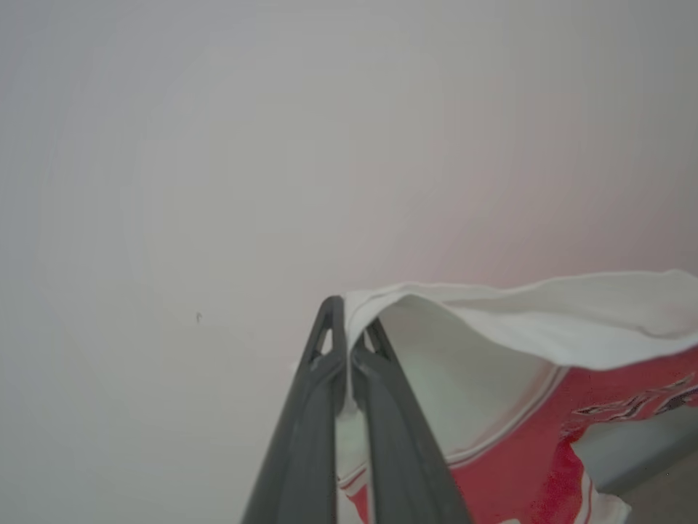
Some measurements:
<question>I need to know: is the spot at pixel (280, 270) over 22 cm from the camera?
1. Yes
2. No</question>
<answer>1.</answer>
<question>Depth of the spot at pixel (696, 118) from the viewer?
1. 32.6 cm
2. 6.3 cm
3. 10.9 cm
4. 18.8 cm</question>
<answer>1.</answer>
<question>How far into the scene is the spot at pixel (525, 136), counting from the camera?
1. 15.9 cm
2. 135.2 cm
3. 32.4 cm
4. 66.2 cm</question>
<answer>3.</answer>
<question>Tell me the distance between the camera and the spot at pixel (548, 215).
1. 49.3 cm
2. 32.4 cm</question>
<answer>2.</answer>
